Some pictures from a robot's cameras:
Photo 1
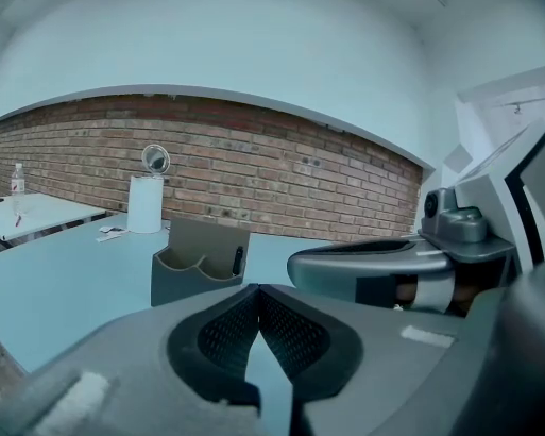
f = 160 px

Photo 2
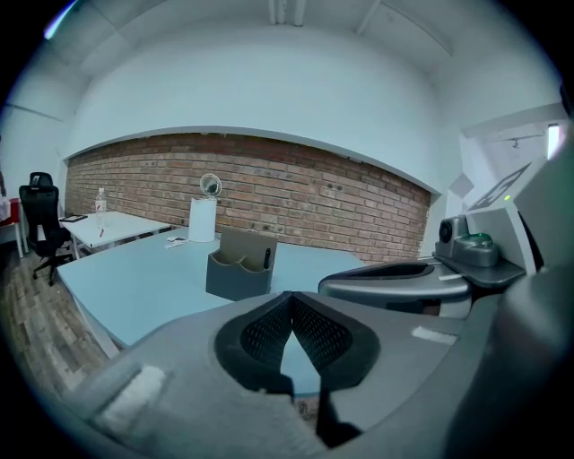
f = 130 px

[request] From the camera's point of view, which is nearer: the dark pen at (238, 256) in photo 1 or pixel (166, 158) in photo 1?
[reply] the dark pen at (238, 256) in photo 1
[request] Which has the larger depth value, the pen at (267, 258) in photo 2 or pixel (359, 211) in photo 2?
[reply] pixel (359, 211) in photo 2
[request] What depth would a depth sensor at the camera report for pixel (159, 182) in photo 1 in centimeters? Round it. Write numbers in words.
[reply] fifty-two centimetres
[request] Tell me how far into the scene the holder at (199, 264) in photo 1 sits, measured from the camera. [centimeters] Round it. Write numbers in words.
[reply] twenty-five centimetres
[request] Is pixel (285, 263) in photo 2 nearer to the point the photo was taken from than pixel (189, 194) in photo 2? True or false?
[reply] true
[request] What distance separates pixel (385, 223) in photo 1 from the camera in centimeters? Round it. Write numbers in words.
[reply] one hundred three centimetres
